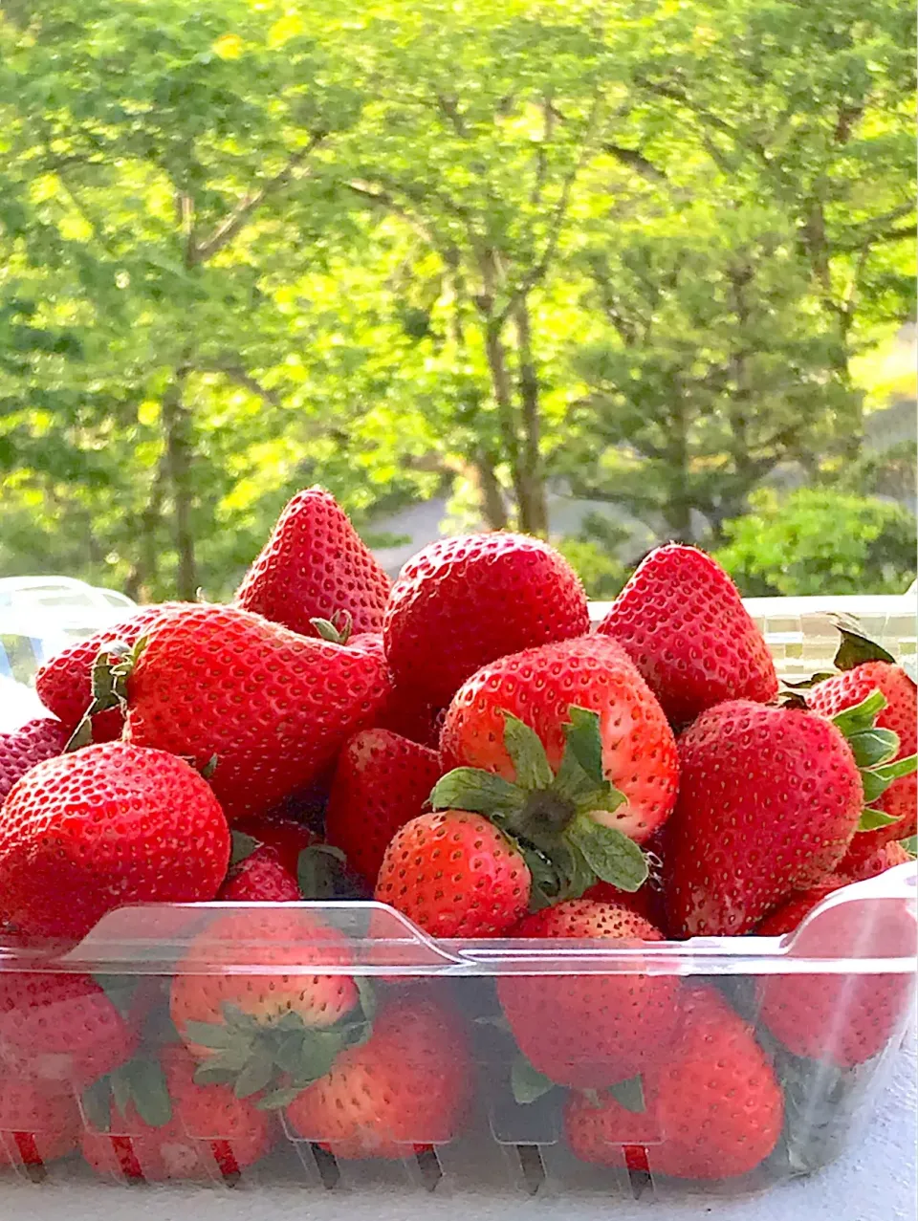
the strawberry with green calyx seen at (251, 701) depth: 373 millimetres
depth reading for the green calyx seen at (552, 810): 350 millimetres
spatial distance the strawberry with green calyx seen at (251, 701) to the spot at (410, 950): 60 millimetres
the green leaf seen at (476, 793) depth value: 349 millimetres
